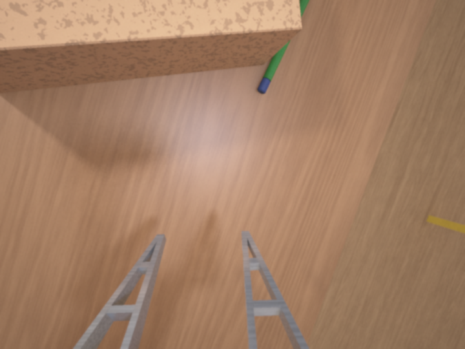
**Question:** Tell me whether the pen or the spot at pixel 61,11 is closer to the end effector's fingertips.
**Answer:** spot at pixel 61,11

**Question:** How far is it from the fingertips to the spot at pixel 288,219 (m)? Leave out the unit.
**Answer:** 0.122

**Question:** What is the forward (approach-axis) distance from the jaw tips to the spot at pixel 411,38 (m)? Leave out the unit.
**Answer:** 0.191

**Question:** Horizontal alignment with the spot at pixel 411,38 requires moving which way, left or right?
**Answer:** right

